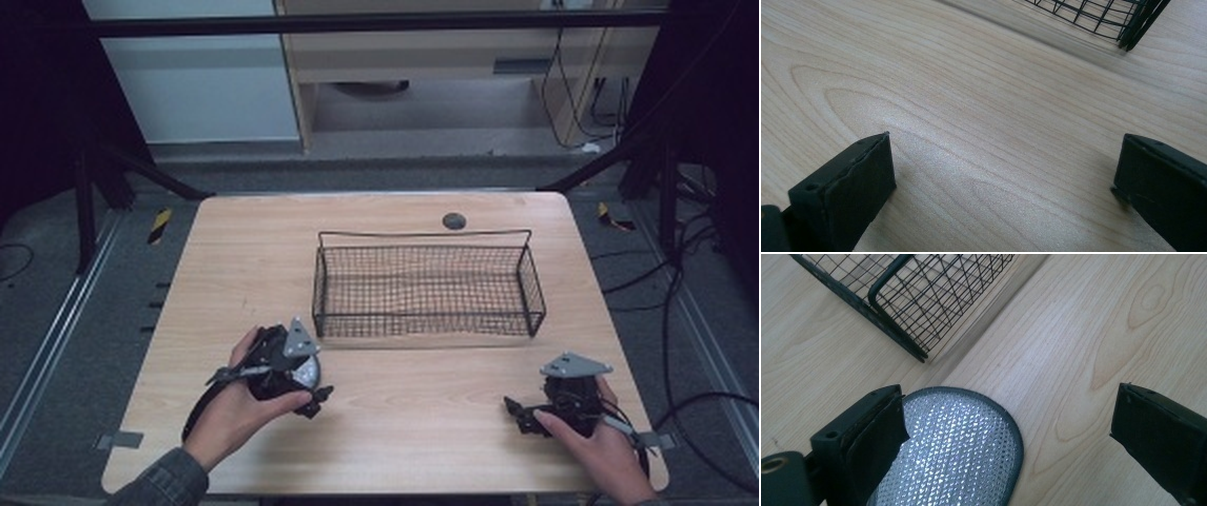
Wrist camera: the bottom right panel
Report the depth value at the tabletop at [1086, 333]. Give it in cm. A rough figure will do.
17 centimeters
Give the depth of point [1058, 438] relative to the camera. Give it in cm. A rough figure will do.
15 centimeters
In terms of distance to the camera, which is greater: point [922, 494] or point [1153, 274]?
Point [1153, 274]
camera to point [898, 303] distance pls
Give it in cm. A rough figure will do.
21 centimeters
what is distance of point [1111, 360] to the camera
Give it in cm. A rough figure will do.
16 centimeters
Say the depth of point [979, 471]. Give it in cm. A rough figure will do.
15 centimeters
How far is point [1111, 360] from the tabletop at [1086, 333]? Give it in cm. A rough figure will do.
3 centimeters
